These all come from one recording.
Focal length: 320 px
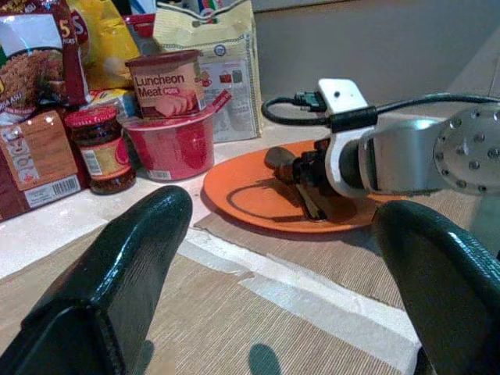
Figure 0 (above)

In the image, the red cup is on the left.
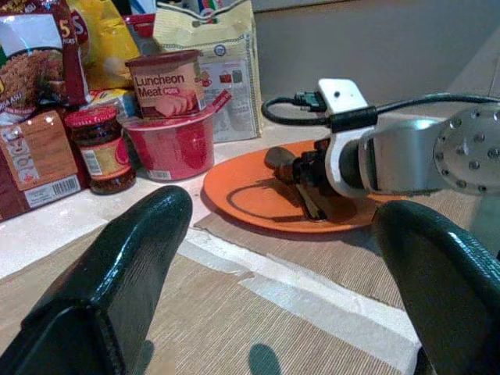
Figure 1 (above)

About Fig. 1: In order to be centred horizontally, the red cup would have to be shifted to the right.
